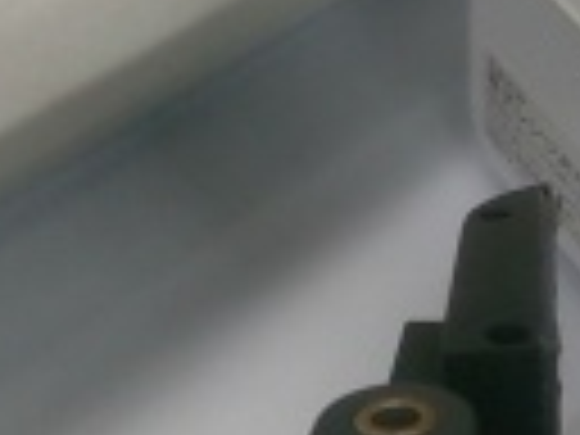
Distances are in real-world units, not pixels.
Distance (the point at <509, 333>, the point at <455, 133>):
3.4 in
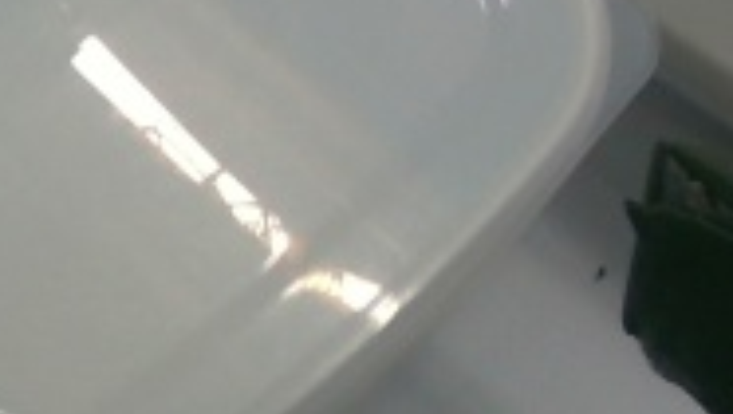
Distance (the point at <731, 388>, the point at <380, 333>):
3.0 in
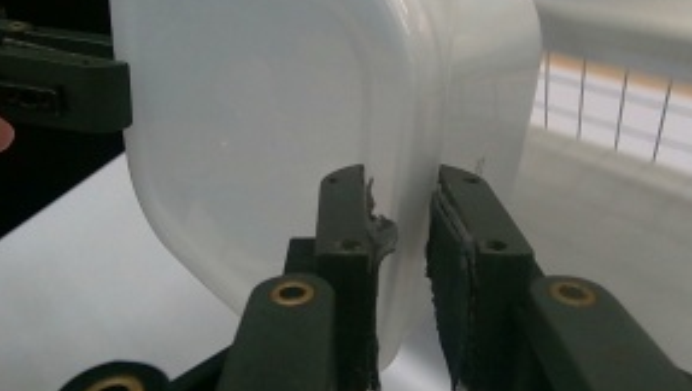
Distance (the point at <276, 172>, the point at <259, 68>):
1.1 in
